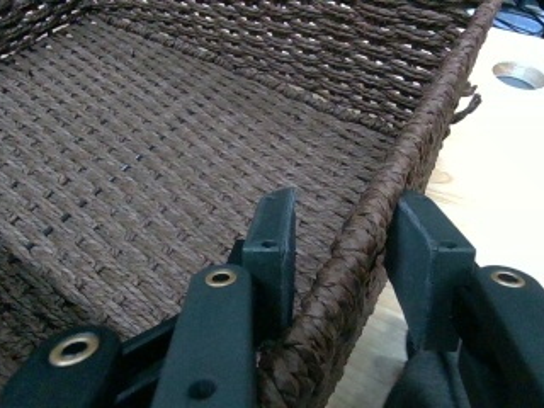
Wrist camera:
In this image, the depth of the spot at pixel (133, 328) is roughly 19 centimeters.
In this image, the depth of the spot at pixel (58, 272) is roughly 21 centimeters.
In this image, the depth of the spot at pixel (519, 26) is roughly 157 centimeters.
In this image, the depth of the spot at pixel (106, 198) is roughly 24 centimeters.
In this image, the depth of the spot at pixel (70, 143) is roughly 27 centimeters.
